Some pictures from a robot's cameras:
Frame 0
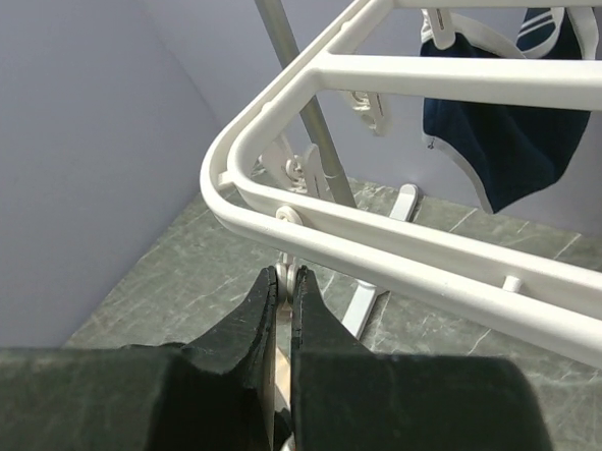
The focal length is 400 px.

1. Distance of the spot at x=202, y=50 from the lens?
Its depth is about 808 mm.
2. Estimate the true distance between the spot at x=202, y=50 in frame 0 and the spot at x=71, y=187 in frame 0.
Looks like 381 mm.
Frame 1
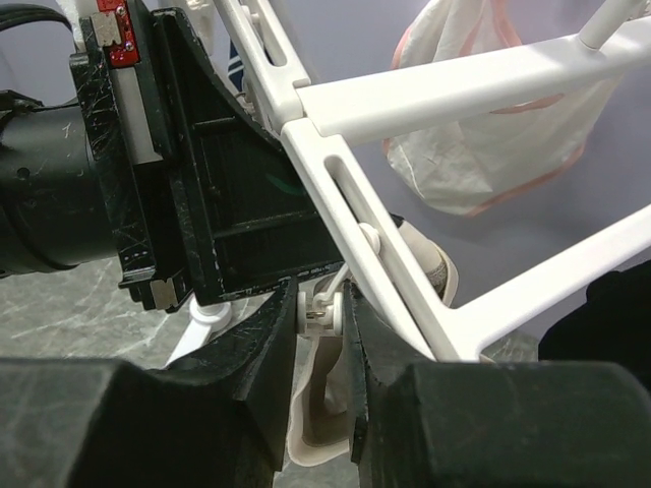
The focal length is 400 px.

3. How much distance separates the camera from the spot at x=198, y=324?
Estimated at 564 mm.
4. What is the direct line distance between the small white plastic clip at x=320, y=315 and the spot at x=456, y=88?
Estimated: 106 mm.
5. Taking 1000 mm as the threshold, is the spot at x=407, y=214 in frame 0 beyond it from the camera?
No.
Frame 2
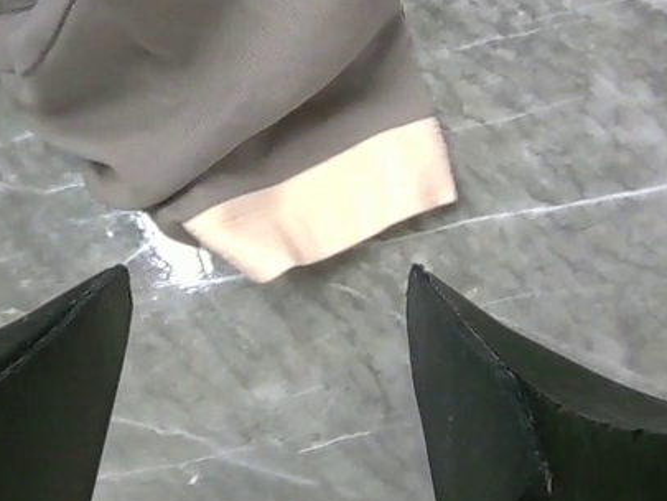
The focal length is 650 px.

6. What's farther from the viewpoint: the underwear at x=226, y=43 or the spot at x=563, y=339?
The spot at x=563, y=339, by depth.
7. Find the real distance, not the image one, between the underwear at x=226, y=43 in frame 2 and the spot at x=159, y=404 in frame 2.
Roughly 156 mm in a straight line.
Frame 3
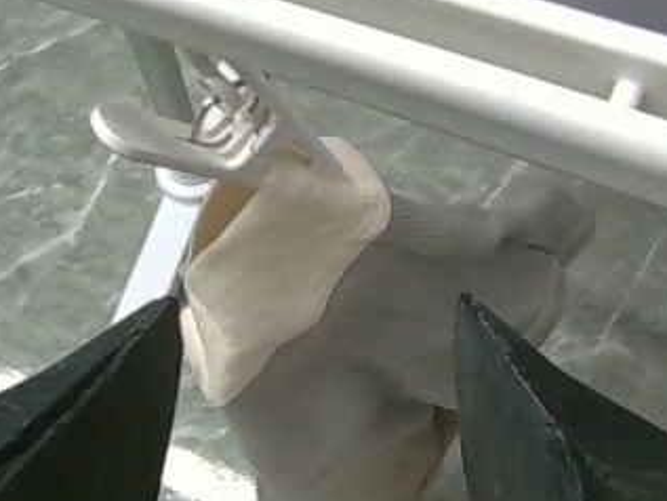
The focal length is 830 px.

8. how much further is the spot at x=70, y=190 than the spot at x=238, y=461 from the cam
My estimate is 102 mm.
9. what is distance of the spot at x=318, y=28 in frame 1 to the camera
The camera is 463 mm from the spot at x=318, y=28 in frame 1.
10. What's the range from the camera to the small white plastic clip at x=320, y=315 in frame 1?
That's 127 mm.
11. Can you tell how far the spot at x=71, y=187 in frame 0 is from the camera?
Around 800 mm.
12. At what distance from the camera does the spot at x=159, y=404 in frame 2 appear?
Close to 281 mm.
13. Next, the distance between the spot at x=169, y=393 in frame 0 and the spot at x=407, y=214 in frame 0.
681 mm
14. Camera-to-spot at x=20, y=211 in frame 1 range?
126 mm or so.
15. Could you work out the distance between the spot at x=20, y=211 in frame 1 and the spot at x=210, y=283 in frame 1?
Straight line: 63 mm.
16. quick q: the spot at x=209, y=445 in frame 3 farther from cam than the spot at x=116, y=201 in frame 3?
No.
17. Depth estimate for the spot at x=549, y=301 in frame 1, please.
It's roughly 132 mm from the lens.
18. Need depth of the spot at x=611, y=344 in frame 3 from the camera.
I'd estimate 539 mm.
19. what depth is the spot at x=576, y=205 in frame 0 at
Close to 539 mm.
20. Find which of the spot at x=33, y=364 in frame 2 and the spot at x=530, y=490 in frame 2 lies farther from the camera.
The more distant is the spot at x=33, y=364 in frame 2.
